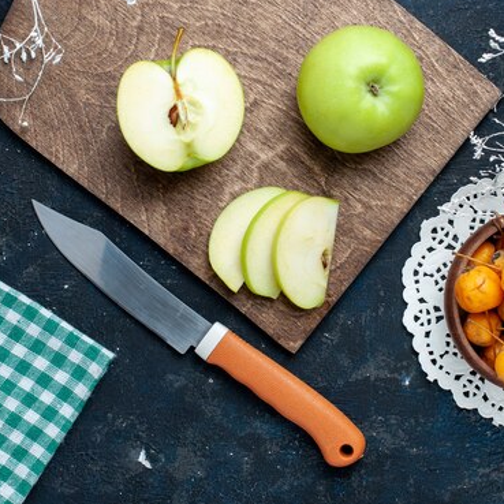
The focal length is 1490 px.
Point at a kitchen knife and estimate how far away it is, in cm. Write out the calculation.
Location: (202, 336)
Edges: (33, 205), (361, 454)
Size in the image = √((361 - 33)² + (454 - 205)²) = 412 px
Physical size ≈ 24.7 cm
Distance from the camera = focal length × physical size / size in the image = 1490 × 24.7 / 412 = 89.3 cm
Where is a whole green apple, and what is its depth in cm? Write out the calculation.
Location: (359, 89)
Edges: (314, 133), (407, 45)
Size in the image = √((407 - 314)² + (133 - 45)²) = 128 px
Physical size ≈ 7.2 cm
Distance from the camera = focal length × physical size / size in the image = 1490 × 7.2 / 128 = 83.8 cm
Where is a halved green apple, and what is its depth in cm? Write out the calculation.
Location: (180, 108)
Edges: (122, 131), (242, 86)
Size in the image = √((242 - 122)² + (131 - 86)²) = 128 px
Physical size ≈ 7.4 cm
Distance from the camera = focal length × physical size / size in the image = 1490 × 7.4 / 128 = 86.1 cm
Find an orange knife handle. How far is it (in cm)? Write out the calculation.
Location: (286, 395)
Edges: (208, 335), (361, 455)
Size in the image = √((361 - 208)² + (455 - 335)²) = 194 px
Physical size ≈ 11.6 cm
Distance from the camera = focal length × physical size / size in the image = 1490 × 11.6 / 194 = 89.1 cm
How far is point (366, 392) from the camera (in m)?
0.917
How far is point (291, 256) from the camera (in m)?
0.878
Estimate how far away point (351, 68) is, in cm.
83.8
